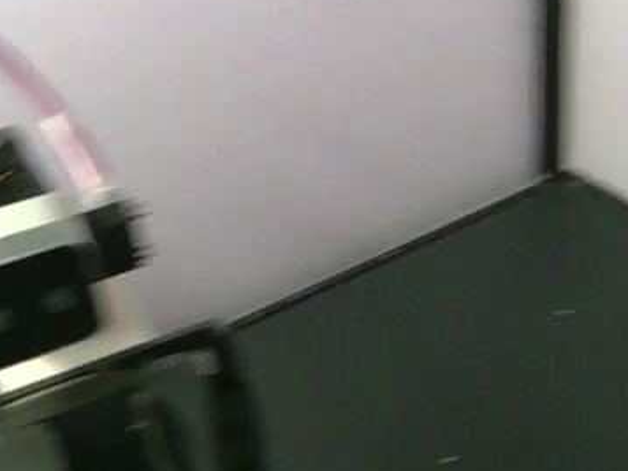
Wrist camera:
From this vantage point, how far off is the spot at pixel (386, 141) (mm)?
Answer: The spot at pixel (386, 141) sits about 947 millimeters away.
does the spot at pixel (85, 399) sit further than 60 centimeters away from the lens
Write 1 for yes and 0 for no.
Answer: 0
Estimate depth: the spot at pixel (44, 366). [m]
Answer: That's 0.243 meters.
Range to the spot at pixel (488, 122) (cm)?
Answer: About 100.9 centimeters from the camera.
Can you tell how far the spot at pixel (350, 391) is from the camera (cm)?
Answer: The camera is 77.7 centimeters from the spot at pixel (350, 391).
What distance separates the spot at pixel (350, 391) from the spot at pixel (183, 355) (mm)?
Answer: Roughly 551 millimeters in a straight line.
